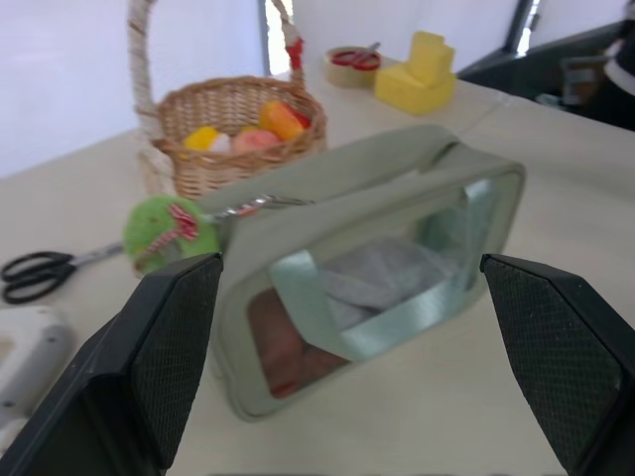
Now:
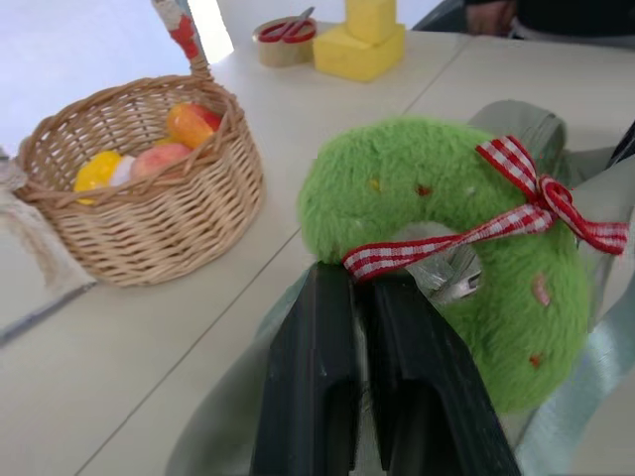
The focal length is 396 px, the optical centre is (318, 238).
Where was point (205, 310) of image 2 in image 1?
hidden
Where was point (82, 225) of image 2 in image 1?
[197, 177]
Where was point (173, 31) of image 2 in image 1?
[289, 47]
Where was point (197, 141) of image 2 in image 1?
[289, 133]
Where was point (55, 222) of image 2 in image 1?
[177, 170]
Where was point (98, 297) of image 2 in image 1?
hidden
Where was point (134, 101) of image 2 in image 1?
[234, 92]
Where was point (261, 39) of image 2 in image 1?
[333, 60]
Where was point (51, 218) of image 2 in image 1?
[176, 167]
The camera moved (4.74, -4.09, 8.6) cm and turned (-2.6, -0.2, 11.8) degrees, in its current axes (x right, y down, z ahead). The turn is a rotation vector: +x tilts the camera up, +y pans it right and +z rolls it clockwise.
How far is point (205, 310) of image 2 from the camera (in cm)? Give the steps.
In image 1: hidden, so can't triangulate
Depth: about 31.4 cm
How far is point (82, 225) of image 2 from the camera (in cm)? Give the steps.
In image 1: (197, 177)
Lens distortion: small
Corrected for the turn = (197, 177) rotated by (2.6, 0.2, -11.8) degrees = (186, 185)
Shift in x = 186 - 82 = 104 px
Pixels from centre = 186 - 318 = -132 px
Depth = (focal length * move right - pixels from centre * move ahead) / shift = (396 * 4.74 - (-132) * 8.6) / 104 = (1877.04 - (-1135.2)) / 104 = 3012.24 / 104 = 29.0 cm
